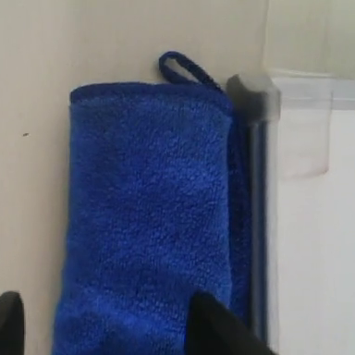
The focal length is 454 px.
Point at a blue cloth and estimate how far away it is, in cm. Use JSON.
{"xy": [139, 204], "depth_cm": 16.5}
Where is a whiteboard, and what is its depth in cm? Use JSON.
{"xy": [344, 232], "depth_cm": 21.4}
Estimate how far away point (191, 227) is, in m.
0.167
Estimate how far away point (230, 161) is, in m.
0.188
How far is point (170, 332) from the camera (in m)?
0.163
